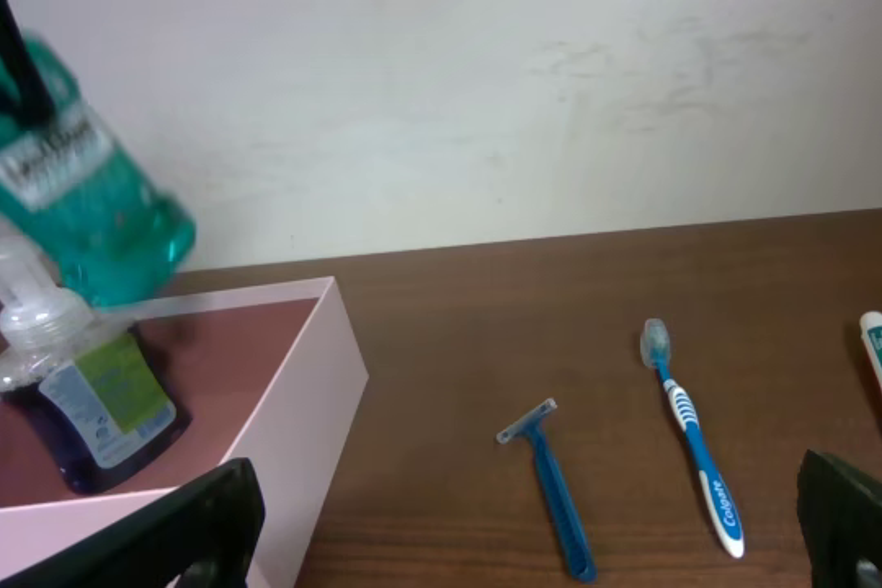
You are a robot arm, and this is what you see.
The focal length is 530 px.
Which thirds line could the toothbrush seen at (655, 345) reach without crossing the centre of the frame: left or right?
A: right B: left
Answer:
A
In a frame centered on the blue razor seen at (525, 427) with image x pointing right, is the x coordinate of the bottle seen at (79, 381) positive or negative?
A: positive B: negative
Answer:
B
